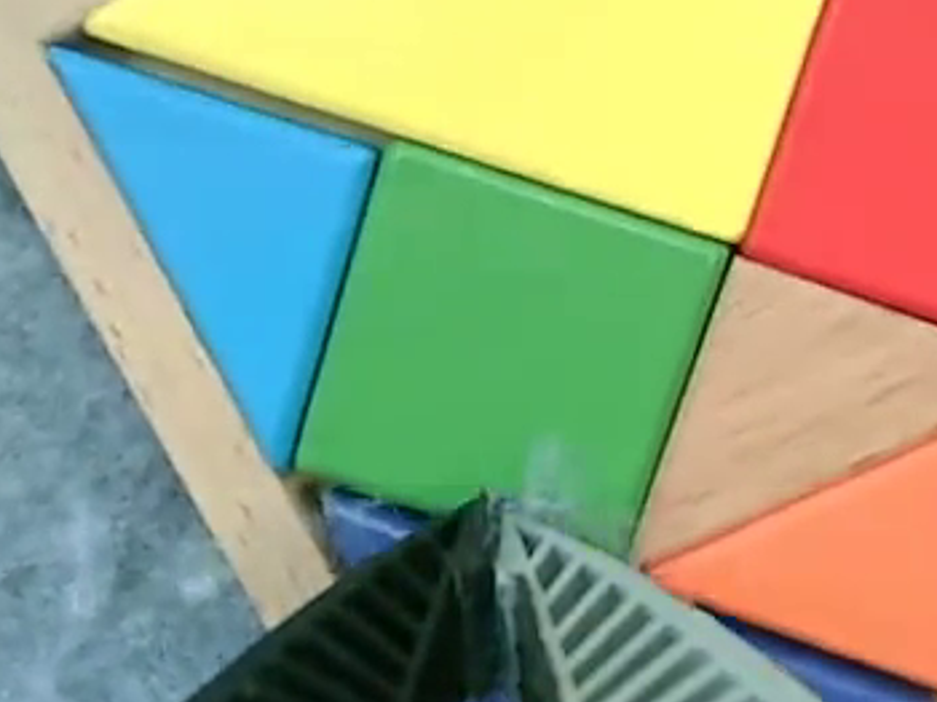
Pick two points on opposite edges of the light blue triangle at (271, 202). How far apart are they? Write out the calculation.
Real span ~ 2.5 cm
Edge pixels: (161, 264), (372, 147)
Span in pixels = sqrt((372 - 161)**2 + (264 - 147)**2) = 241 px
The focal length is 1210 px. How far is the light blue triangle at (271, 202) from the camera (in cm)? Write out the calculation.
Distance = focal length * real span / span in pixels = 1210 * 2.5 / 241 = 12.6 cm
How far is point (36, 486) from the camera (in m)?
0.14
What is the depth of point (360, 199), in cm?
12.1
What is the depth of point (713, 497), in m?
0.12
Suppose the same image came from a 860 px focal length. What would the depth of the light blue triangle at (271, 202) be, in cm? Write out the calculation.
Distance = focal length * real span / span in pixels = 860 * 2.5 / 241 = 8.9 cm
